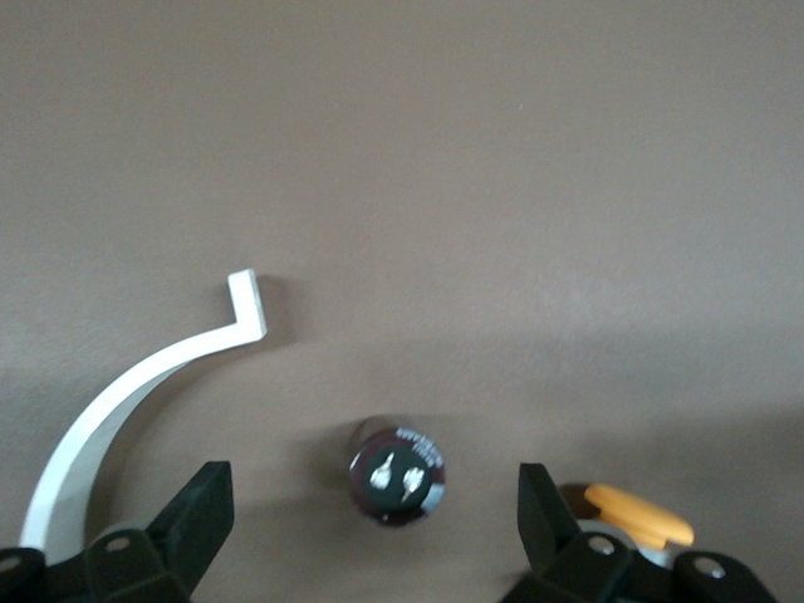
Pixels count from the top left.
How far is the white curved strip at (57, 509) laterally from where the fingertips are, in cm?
10.1 centimetres left
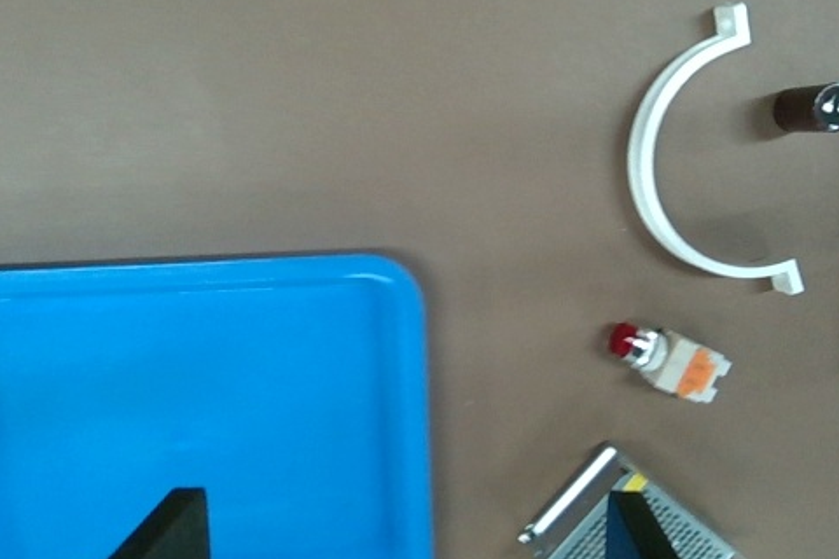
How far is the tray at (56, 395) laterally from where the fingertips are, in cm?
25.1 centimetres left
